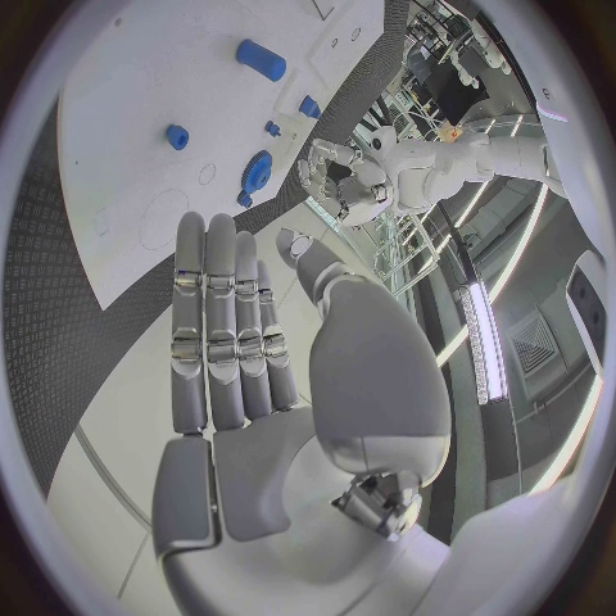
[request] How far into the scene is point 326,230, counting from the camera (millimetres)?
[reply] It's 1419 mm away.
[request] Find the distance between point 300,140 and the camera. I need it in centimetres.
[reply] Maybe 29.9 cm.
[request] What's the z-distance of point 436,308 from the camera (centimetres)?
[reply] Around 248.5 cm.
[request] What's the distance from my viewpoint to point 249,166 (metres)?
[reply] 0.220 m or so.
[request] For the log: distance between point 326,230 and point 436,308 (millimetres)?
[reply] About 2455 mm, straight-line.
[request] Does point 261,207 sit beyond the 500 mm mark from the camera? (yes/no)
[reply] no
